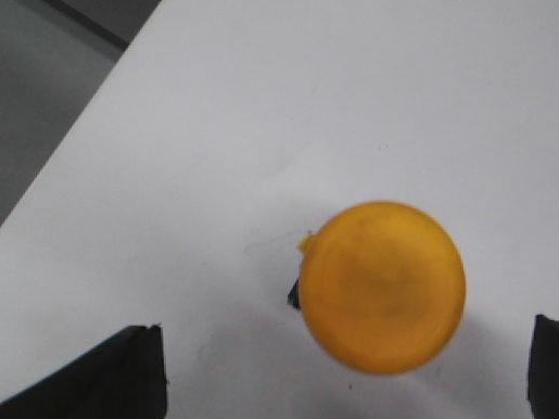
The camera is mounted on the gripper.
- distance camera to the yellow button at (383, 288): 12.0 cm
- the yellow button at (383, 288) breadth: 3.8 cm
